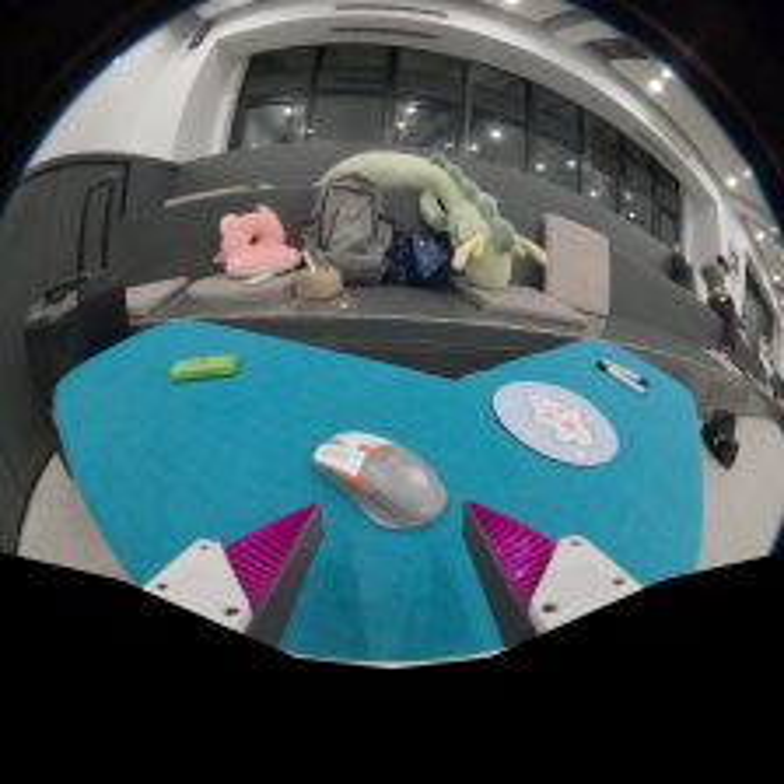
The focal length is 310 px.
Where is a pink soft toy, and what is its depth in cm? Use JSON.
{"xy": [253, 243], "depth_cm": 101.7}
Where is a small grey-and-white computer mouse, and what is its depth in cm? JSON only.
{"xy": [397, 488], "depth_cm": 22.8}
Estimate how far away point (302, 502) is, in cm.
24.0
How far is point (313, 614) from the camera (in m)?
0.154
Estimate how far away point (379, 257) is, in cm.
102.4
